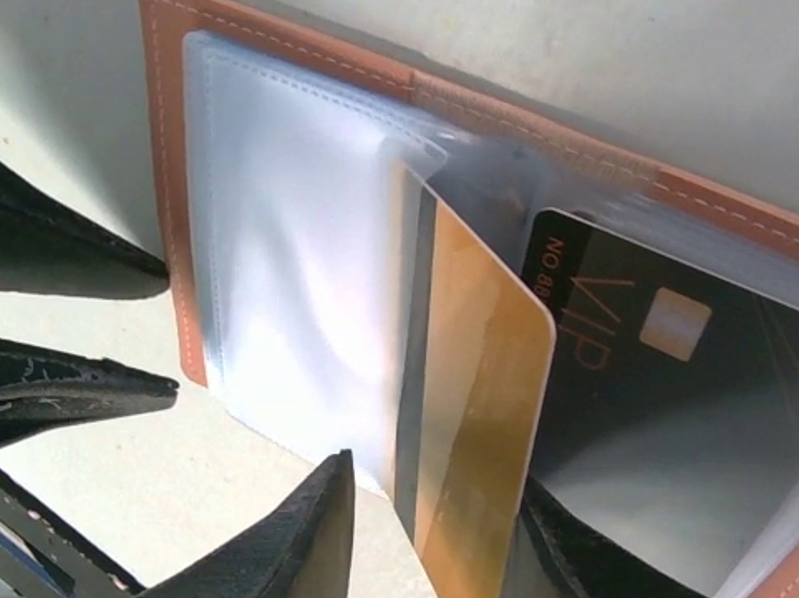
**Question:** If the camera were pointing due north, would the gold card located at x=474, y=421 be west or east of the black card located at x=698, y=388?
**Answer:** West

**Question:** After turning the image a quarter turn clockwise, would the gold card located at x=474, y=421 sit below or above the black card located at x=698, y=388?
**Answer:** Above

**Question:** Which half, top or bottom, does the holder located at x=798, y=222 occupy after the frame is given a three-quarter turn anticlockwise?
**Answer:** Bottom

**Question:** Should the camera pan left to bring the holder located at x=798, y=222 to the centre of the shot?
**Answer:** No

